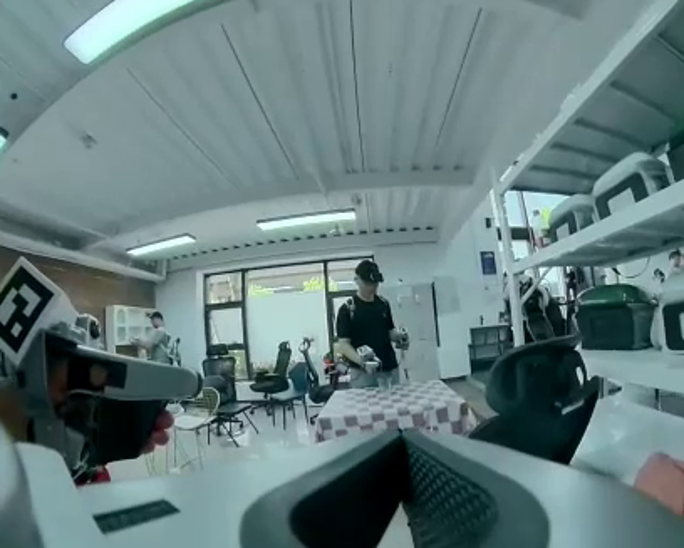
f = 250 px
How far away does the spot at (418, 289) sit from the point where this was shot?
roughly 388.3 cm
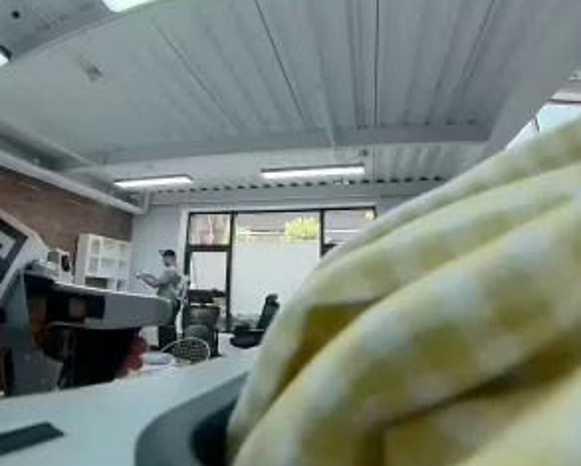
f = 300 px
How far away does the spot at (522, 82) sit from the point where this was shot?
roughly 171.3 cm
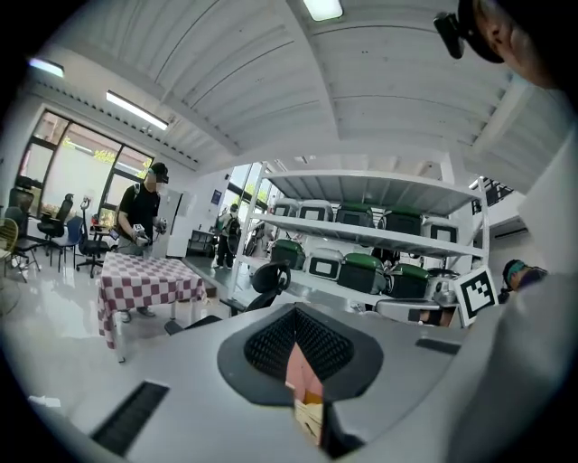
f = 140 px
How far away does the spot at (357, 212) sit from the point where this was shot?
roughly 99.6 cm
